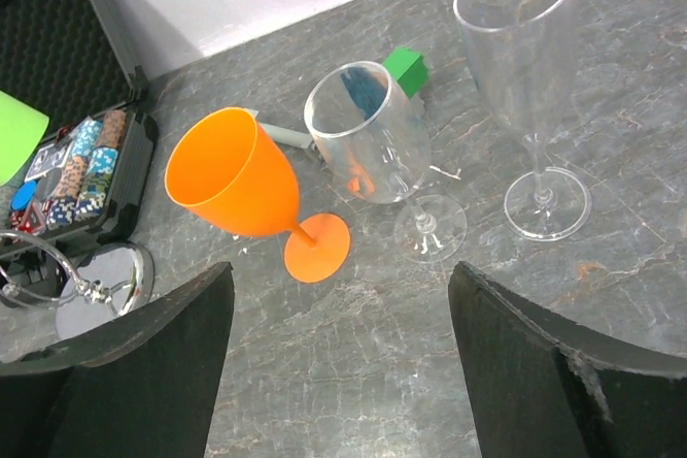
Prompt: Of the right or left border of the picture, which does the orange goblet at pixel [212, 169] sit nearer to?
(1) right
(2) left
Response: 2

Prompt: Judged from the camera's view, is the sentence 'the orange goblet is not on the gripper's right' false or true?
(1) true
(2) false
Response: 1

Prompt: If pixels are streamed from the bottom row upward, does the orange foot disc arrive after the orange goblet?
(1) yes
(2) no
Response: 2

